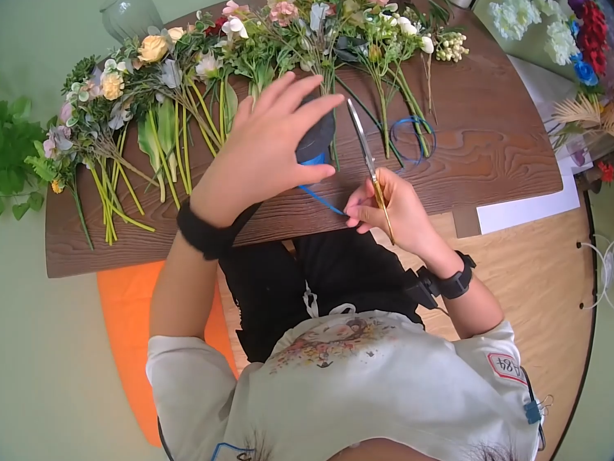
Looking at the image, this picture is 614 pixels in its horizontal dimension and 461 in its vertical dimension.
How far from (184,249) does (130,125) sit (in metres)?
0.350

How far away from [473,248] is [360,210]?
1.109 metres

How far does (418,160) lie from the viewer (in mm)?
338

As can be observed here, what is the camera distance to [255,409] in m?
0.191

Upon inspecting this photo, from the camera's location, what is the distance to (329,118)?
247 mm

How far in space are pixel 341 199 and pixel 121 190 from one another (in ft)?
1.248

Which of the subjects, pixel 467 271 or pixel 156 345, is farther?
pixel 467 271

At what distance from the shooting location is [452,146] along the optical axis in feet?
1.116

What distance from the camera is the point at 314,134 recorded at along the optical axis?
0.809 ft

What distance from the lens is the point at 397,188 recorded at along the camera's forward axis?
0.252 m

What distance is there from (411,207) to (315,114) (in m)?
0.134

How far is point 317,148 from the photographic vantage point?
0.245m

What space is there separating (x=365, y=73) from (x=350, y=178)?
196 millimetres

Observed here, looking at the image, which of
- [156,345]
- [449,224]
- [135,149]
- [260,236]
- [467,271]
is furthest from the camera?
[449,224]

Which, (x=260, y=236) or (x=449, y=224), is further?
(x=449, y=224)

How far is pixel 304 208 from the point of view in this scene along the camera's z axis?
1.110 feet

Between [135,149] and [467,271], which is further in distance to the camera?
[135,149]

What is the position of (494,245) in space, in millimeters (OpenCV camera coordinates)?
(998, 72, 1070)

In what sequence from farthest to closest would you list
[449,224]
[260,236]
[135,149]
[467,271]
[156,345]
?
1. [449,224]
2. [135,149]
3. [260,236]
4. [467,271]
5. [156,345]

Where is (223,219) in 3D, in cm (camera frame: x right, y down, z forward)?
(-6.4, -0.9, 18.7)

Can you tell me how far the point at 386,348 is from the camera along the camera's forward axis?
0.735ft

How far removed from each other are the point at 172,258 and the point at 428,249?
260mm

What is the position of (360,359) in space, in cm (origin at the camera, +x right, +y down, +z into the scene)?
(5.2, 12.4, 21.8)
